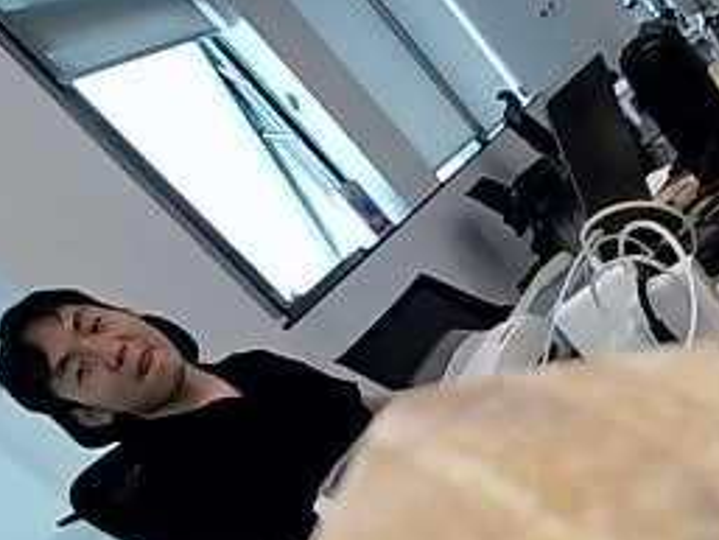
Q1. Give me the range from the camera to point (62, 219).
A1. 194.9 cm

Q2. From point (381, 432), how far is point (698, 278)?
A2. 53.8 cm

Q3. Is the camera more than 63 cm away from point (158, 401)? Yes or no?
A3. yes

